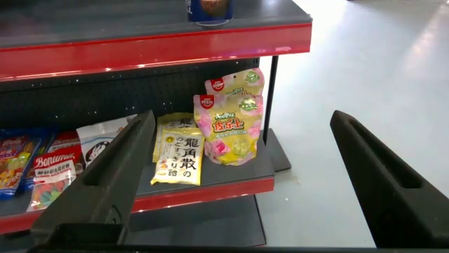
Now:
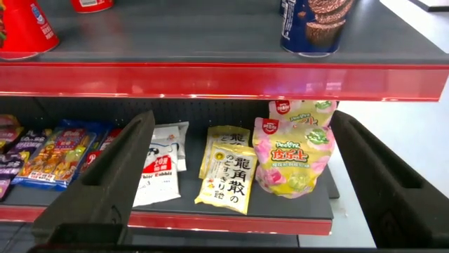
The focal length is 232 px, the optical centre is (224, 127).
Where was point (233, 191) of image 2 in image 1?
[185, 167]
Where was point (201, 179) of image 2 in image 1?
[155, 162]
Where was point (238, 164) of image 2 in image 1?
[187, 144]
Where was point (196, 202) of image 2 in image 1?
[152, 183]
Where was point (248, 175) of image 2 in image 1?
[197, 151]
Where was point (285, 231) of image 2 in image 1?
[236, 194]
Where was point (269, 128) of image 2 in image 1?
[206, 103]
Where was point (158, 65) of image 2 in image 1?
[79, 44]
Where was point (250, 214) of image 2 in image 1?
[203, 185]
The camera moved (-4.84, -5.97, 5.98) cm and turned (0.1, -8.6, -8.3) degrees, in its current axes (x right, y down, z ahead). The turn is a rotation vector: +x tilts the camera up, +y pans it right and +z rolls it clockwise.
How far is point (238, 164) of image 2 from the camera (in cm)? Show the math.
In image 1: (187, 144)
Lens distortion: small
Corrected for the turn = (187, 144) rotated by (-0.1, 8.6, 8.3) degrees = (220, 141)
Disparity in y = 141 - 164 = -23 px
Pixels from centre = 141 - 127 = 14 px
Depth = (focal length × move down - pixels from centre × move ahead) / disparity = (232 × (-5.97) - 14 × 5.98) / (-23) = (-1385.04 - 83.72) / (-23) = -1468.76 / (-23) = 63.9 cm
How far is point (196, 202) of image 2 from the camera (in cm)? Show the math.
In image 1: (152, 183)
Lens distortion: small
Corrected for the turn = (152, 183) rotated by (-0.1, 8.6, 8.3) degrees = (182, 173)
Disparity in y = 173 - 202 = -29 px
Pixels from centre = 173 - 127 = 46 px
Depth = (focal length × move down - pixels from centre × move ahead) / disparity = (232 × (-5.97) - 46 × 5.98) / (-29) = (-1385.04 - 275.08) / (-29) = -1660.12 / (-29) = 57.2 cm
